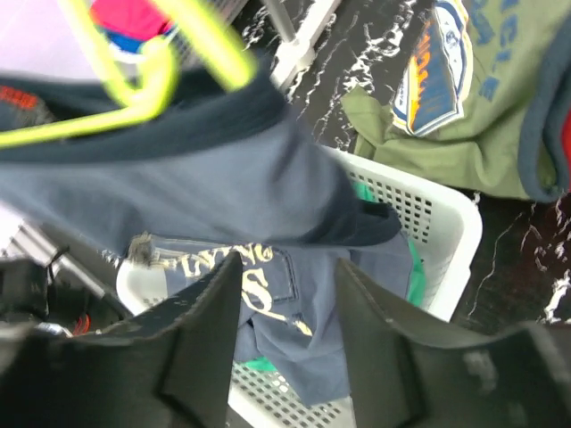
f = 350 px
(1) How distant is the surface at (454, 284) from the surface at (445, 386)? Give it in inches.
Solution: 10.2 inches
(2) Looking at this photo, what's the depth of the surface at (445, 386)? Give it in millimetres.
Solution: 51 millimetres
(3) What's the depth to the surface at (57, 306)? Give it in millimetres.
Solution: 516 millimetres
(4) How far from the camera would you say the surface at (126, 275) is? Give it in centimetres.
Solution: 42.5 centimetres
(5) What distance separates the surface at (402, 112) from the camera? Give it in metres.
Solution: 0.390 metres
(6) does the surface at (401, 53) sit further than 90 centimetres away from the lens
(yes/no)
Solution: No
